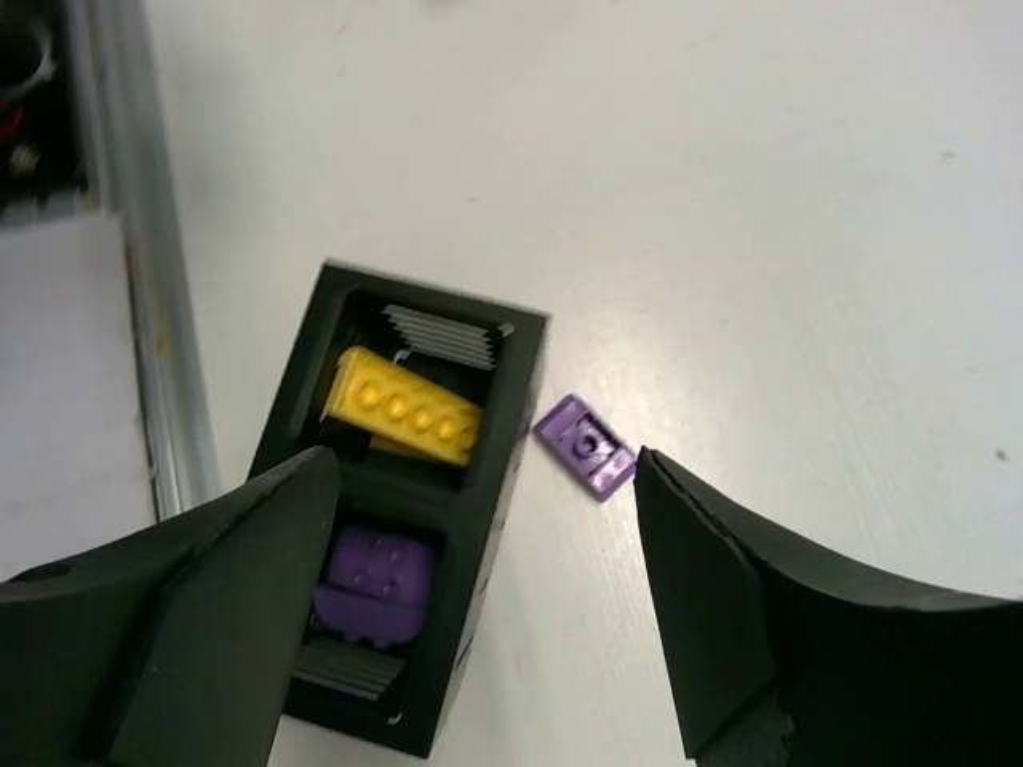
If the purple lego @ column 569, row 430 slid steadily rightward across the picture while the yellow lego @ column 381, row 398 stayed put, would their side-to-side gap shrink at first?
a. no
b. yes
Answer: a
If you number the objects in this photo along a horizontal line so that the yellow lego @ column 381, row 398 gets a larger number than the purple lego @ column 569, row 430, do you start counting from the left or right?
a. left
b. right
Answer: b
